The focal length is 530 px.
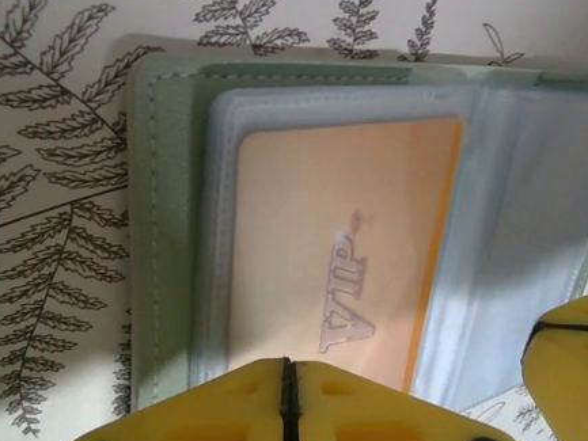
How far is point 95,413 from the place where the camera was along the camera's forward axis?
0.340 ft

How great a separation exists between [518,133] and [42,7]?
11.2cm

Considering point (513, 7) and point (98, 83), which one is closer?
point (98, 83)

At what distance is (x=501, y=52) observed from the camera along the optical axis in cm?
12.6

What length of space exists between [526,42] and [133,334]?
4.47 inches

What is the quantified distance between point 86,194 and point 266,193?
3.2 cm

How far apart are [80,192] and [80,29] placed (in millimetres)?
26

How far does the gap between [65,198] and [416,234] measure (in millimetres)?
78

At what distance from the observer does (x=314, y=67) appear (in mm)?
98

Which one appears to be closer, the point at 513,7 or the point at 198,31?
the point at 198,31

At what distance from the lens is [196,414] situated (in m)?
0.073

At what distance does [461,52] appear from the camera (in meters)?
0.119

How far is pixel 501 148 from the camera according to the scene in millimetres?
133

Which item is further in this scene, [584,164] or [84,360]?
[584,164]

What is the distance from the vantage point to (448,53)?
0.384 feet

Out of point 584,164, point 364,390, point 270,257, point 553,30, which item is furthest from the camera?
point 584,164

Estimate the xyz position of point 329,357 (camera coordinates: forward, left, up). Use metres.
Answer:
(0.123, -0.008, -0.031)

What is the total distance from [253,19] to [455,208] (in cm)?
7.0

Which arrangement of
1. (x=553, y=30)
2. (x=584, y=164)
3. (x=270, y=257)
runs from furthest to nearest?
(x=584, y=164)
(x=553, y=30)
(x=270, y=257)

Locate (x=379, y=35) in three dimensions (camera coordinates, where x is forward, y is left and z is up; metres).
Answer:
(0.105, -0.017, 0.037)

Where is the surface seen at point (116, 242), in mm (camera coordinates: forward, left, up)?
(92, 31, -4)

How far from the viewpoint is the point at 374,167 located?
11.2 cm

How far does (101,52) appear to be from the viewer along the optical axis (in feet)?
0.257
